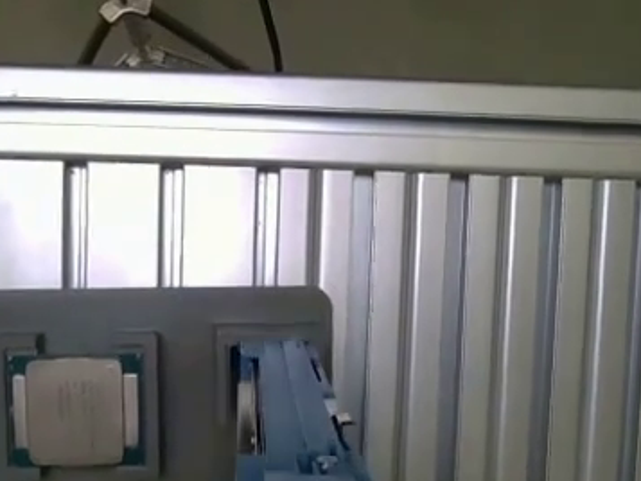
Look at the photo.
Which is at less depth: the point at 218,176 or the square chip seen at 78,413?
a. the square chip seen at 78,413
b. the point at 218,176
a
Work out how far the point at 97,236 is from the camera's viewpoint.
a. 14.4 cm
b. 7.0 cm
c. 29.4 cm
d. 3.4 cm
c
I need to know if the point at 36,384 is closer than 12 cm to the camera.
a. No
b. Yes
a
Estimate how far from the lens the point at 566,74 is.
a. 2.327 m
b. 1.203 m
b
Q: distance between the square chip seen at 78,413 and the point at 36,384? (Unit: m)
0.020 m.
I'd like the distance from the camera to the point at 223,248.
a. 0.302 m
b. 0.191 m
a
